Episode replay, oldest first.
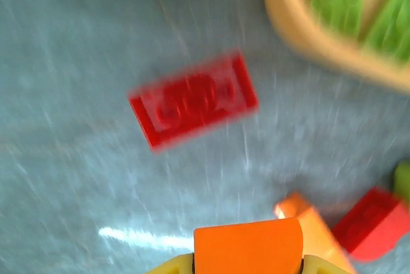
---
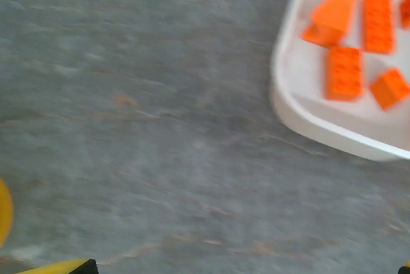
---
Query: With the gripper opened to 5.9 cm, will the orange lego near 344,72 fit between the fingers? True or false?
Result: True.
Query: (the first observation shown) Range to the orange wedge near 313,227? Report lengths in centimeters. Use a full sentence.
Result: Measured from the camera, the orange wedge near 313,227 is 18.1 cm away.
